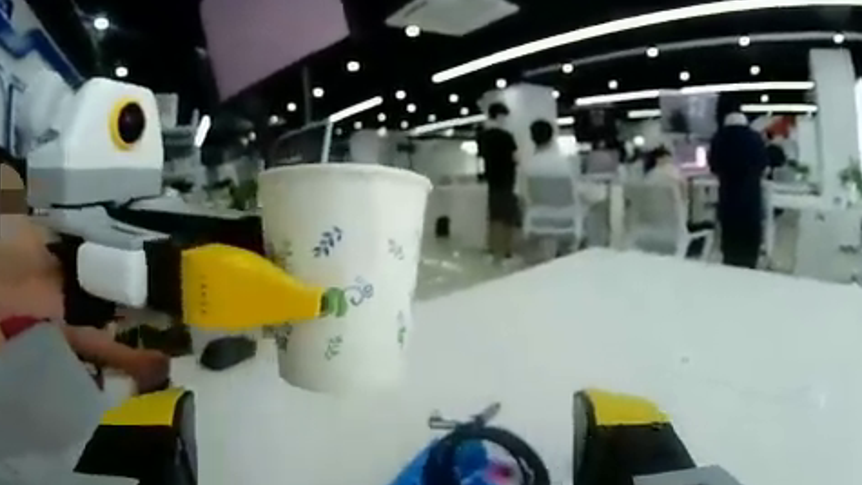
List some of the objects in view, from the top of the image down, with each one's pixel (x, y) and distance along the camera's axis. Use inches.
white chair: [656, 211]; 80.7 in
white chair: [556, 211]; 107.7 in
black computer mouse: [222, 353]; 21.0 in

